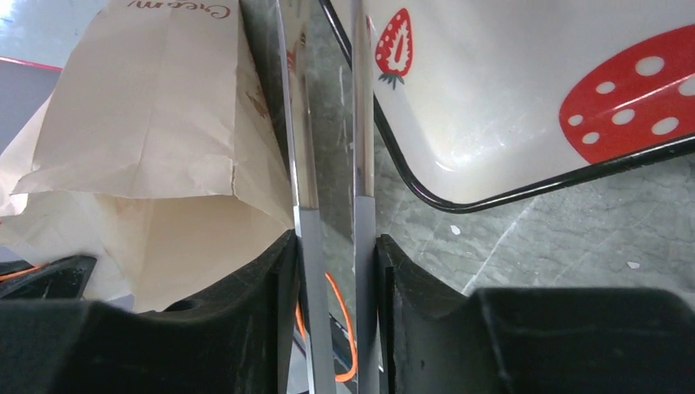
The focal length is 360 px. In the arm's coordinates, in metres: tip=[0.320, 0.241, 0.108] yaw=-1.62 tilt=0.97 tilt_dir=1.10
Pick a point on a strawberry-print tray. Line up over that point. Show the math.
Strawberry-print tray: pixel (534, 93)
Spot straight below the gripper: (476, 178)
Error right in the image: about 0.019 m
Error up in the image: about 0.049 m
Image right, in the arm's axes = (cos(yaw), sin(yaw)) = (cos(-1.62), sin(-1.62)) = (-0.049, -0.999)
Image up, in the arm's axes = (-sin(yaw), cos(yaw)) = (0.999, -0.049)
Move = error right * image right + error up * image up = 0.019 * (-0.049, -0.999) + 0.049 * (0.999, -0.049) = (0.048, -0.021) m
Target = tip + move = (0.320, 0.241) + (0.048, -0.021) = (0.368, 0.220) m
Length of the move = sqrt(0.048^2 + (-0.021)^2) = 0.052 m
Already lined up (within 0.02 m)? 0.052 >= 0.02, so no
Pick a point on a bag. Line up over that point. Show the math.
Bag: pixel (155, 148)
Spot straight below the gripper: (476, 178)
Error right in the image: about -0.147 m
Error up in the image: about 0.003 m
Image right, in the arm's axes = (cos(yaw), sin(yaw)) = (cos(-1.62), sin(-1.62)) = (-0.049, -0.999)
Image up, in the arm's axes = (-sin(yaw), cos(yaw)) = (0.999, -0.049)
Move = error right * image right + error up * image up = -0.147 * (-0.049, -0.999) + 0.003 * (0.999, -0.049) = (0.010, 0.147) m
Target = tip + move = (0.320, 0.241) + (0.010, 0.147) = (0.330, 0.388) m
Length of the move = sqrt(0.010^2 + 0.147^2) = 0.147 m
Already lined up (within 0.02 m)? 0.147 >= 0.02, so no
